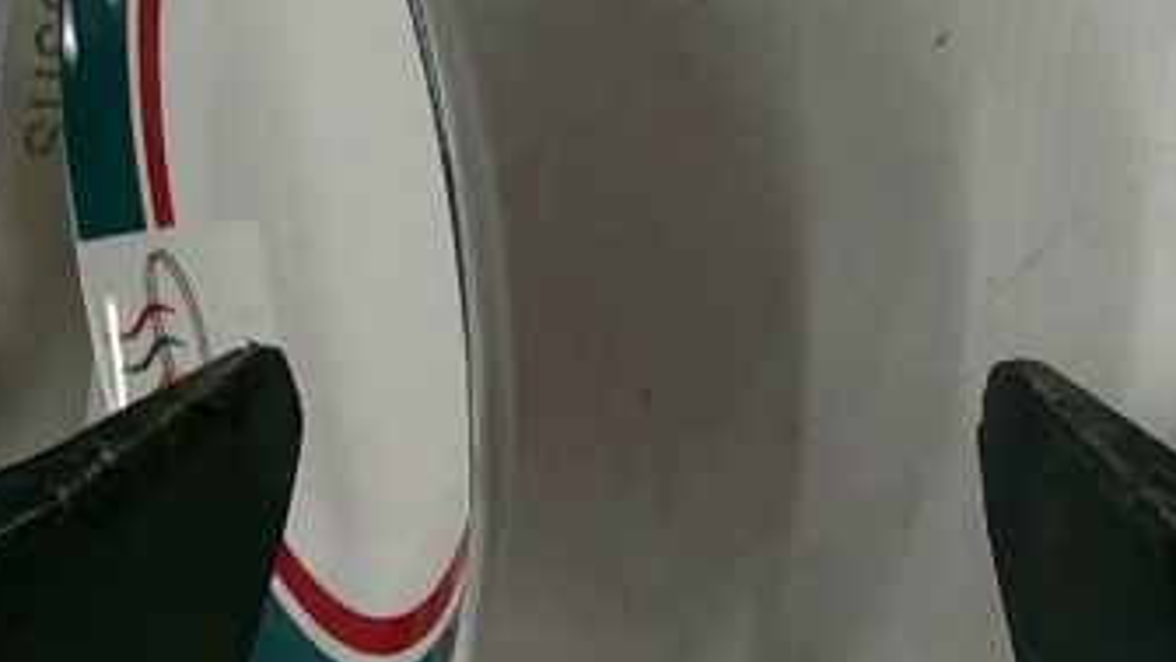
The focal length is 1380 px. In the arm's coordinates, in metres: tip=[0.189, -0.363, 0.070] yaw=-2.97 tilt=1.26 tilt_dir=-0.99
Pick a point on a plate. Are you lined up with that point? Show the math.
Plate: pixel (267, 113)
Spot straight below the gripper: (987, 407)
Offset right in the image ~ -0.124 m
Offset up in the image ~ 0.057 m
Image right, in the arm's axes = (cos(yaw), sin(yaw)) = (cos(-2.97), sin(-2.97)) = (-0.985, -0.171)
Image up, in the arm's axes = (-sin(yaw), cos(yaw)) = (0.171, -0.985)
Move = offset right * image right + offset up * image up = -0.124 * (-0.985, -0.171) + 0.057 * (0.171, -0.985) = (0.132, -0.035) m
Target = tip + move = (0.189, -0.363) + (0.132, -0.035) = (0.321, -0.398) m
Length of the move = sqrt(0.132**2 + (-0.035)**2) = 0.137 m
Lined up (within 0.02 m)? 0.137 >= 0.02, so no
